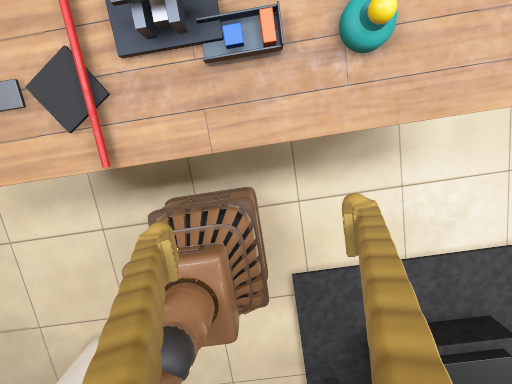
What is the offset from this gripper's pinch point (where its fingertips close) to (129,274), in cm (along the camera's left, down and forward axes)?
(7.4, 1.4, -8.0)

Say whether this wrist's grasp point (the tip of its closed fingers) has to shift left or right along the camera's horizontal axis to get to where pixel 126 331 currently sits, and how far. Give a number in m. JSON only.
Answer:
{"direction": "left", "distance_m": 0.051}

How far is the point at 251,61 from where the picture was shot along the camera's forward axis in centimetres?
66.7

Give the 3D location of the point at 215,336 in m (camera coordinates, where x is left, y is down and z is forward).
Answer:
(0.144, 0.515, 0.960)

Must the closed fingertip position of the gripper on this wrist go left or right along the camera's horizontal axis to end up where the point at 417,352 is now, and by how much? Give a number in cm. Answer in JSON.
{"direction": "right", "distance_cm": 4.3}

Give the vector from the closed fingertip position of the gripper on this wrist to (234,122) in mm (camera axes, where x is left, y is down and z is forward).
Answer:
(58, -212, 465)

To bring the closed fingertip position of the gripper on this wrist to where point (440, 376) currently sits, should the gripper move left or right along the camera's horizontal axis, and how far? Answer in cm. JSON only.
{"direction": "right", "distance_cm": 4.3}

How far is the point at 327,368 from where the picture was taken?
5.816ft

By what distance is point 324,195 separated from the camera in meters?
1.575

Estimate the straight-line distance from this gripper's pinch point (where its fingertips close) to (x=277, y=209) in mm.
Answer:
1373

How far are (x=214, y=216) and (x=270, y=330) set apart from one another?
3.375 ft

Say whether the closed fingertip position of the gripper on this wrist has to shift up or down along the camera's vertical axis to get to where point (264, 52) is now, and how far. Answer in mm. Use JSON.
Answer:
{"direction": "up", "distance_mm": 368}

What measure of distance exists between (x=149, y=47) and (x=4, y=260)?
1860 mm

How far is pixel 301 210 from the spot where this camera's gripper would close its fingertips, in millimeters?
1392

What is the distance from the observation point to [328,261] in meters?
1.656

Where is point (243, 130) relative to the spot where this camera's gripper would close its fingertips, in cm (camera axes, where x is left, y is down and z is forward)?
(3.5, -19.2, 46.9)

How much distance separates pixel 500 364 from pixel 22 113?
7.761 ft

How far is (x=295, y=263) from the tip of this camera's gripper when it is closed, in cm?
150.8

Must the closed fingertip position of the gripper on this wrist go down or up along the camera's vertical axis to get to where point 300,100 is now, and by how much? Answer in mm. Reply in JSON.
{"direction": "up", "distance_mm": 265}

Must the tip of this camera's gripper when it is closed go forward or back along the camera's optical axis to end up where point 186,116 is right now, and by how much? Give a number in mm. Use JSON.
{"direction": "forward", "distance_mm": 464}
